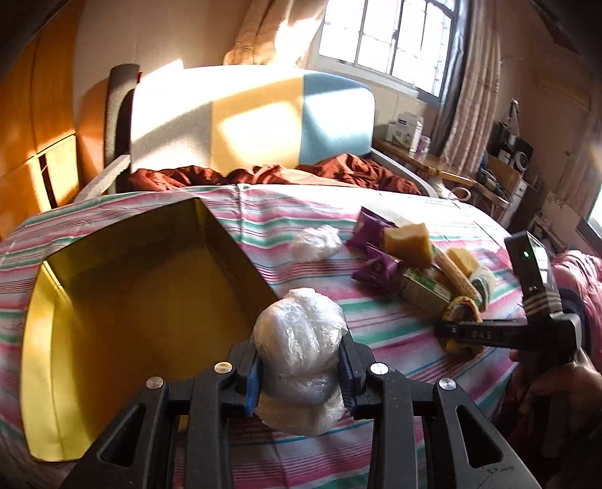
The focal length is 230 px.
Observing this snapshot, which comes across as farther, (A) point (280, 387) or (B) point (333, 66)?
(B) point (333, 66)

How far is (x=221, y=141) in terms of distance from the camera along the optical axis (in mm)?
818

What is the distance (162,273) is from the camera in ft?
0.84

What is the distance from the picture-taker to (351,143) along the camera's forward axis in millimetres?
976

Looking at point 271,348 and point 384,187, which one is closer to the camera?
point 271,348

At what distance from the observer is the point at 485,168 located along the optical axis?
1.43 m

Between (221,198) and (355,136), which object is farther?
(355,136)

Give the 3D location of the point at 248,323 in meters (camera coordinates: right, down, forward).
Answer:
(-0.052, 0.061, 0.226)

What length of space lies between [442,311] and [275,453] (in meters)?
0.25

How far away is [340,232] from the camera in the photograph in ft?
1.24

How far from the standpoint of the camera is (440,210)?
0.56 m

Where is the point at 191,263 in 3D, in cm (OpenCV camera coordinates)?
(-14.0, 0.1, 27.6)

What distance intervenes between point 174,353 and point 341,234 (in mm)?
298

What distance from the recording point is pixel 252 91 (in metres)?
0.74

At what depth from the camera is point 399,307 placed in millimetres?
268

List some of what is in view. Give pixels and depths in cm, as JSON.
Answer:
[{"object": "rumpled rust blanket", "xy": [263, 175], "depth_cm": 49.1}, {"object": "open gold-lined box", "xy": [132, 301], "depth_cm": 21.8}]

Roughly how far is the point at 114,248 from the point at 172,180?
30.5 centimetres

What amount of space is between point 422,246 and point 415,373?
0.17 meters
